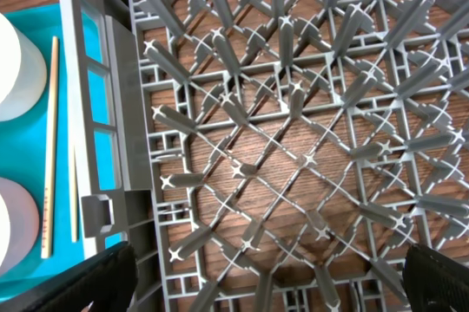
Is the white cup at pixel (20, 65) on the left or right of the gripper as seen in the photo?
left
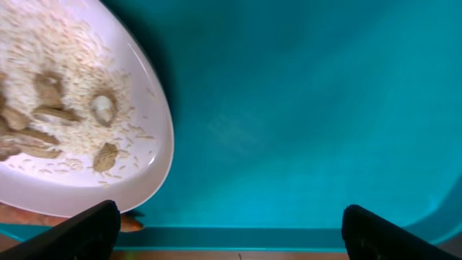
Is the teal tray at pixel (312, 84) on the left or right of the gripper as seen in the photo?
right
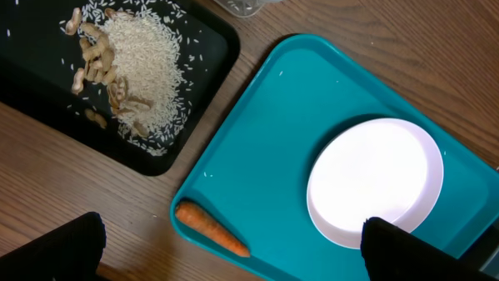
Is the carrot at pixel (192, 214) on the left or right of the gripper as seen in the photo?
left
